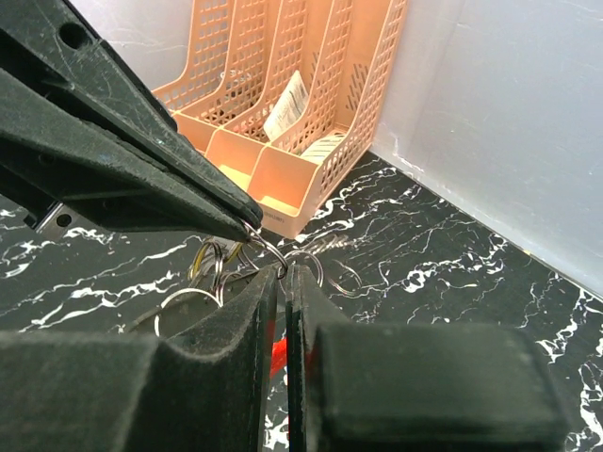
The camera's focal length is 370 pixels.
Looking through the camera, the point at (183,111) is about 55 centimeters away.
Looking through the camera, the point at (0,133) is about 10 centimeters away.
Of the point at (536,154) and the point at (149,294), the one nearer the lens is the point at (149,294).
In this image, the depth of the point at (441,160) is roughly 62 centimeters.
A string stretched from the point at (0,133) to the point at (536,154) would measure 58 centimeters.
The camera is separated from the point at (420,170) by 65 centimeters.
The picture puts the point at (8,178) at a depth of 14 centimeters.
